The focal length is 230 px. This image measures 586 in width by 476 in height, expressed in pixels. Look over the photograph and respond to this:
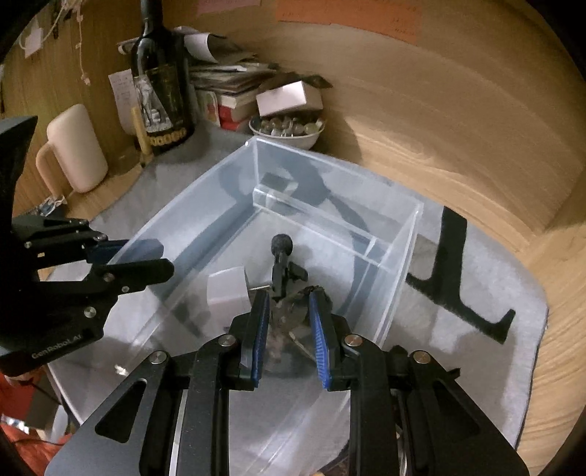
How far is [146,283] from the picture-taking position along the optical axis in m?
0.123

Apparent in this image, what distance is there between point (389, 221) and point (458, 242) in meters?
0.135

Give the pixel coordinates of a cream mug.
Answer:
[75,148]

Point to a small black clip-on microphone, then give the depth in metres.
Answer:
(281, 256), 0.186 metres

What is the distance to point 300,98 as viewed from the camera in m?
0.243

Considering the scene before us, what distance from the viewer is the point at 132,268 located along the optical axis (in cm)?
11.3

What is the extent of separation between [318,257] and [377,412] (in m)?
0.168

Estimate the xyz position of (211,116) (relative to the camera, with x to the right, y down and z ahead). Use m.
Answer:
(-0.112, -0.189, 0.286)

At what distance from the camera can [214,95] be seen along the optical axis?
0.250 metres

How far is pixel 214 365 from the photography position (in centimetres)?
6.3

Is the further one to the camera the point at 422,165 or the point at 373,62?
the point at 422,165

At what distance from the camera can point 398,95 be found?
0.230m

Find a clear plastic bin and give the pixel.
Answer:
(399, 264)

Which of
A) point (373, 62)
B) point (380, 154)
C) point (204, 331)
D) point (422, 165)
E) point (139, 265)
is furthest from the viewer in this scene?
point (380, 154)

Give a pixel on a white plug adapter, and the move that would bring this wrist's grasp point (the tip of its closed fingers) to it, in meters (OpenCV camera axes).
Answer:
[227,291], offset (-0.041, -0.004, 0.016)

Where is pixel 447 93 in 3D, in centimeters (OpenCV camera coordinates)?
(20.8, -19.4, 18.6)

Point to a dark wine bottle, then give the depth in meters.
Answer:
(161, 81), 0.188 meters

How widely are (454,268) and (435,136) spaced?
0.601 ft

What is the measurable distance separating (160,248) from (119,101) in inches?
14.50

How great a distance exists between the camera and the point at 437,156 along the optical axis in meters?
0.257

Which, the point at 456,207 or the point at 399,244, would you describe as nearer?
the point at 399,244

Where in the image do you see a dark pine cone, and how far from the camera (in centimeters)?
(295, 309), 15.7 centimeters

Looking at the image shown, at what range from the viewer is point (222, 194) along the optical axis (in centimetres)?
19.2
